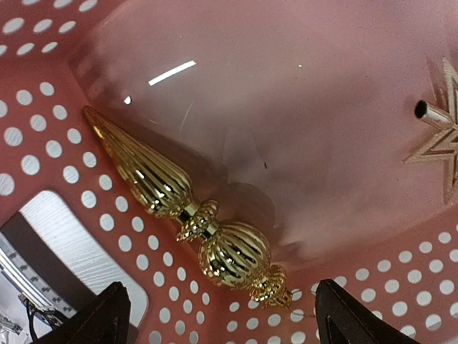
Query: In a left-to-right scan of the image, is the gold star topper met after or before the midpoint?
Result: after
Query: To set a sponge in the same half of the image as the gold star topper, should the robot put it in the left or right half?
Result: right
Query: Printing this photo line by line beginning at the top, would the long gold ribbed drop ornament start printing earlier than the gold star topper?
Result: no
